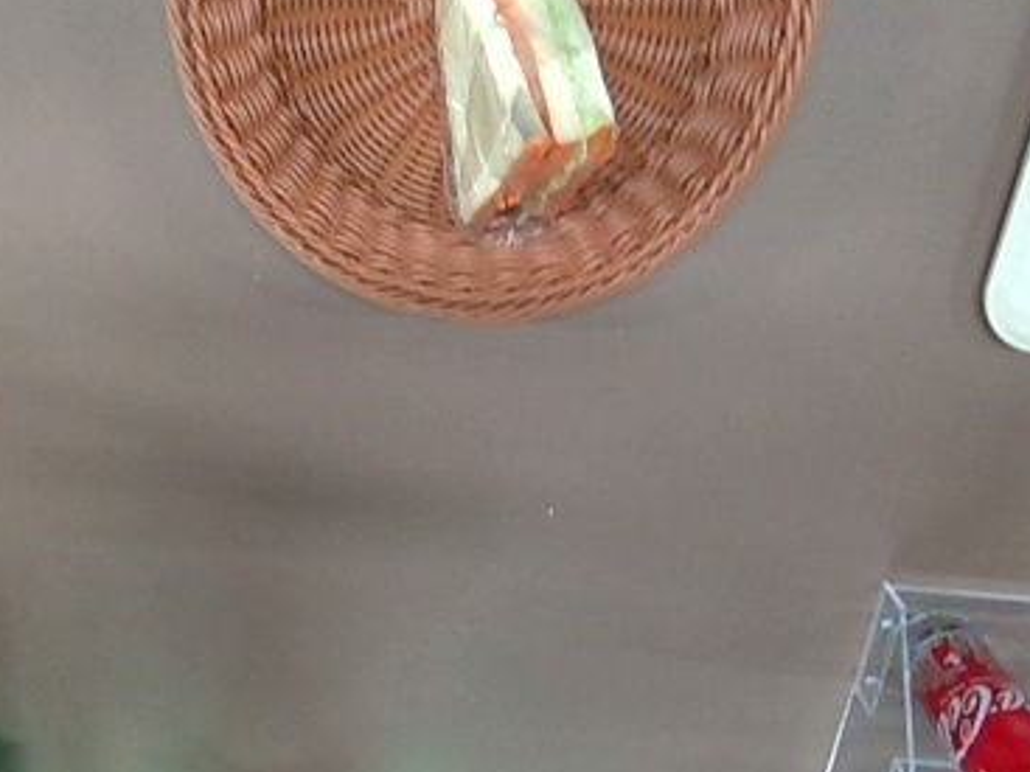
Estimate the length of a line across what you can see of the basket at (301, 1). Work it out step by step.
Physical span ~ 28.0 cm
Edges: (186, 85), (795, 85)
Span in pixels = 795 - 186 = 609 px
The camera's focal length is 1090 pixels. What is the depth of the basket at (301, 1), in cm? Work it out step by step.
Distance = focal length * physical span / span in pixels = 1090 * 28.0 / 609 = 50.1 cm
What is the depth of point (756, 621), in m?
0.674
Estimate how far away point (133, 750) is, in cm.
76.1
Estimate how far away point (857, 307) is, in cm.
58.4
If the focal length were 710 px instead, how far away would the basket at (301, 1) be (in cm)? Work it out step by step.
Distance = focal length * physical span / span in pixels = 710 * 28.0 / 609 = 32.6 cm
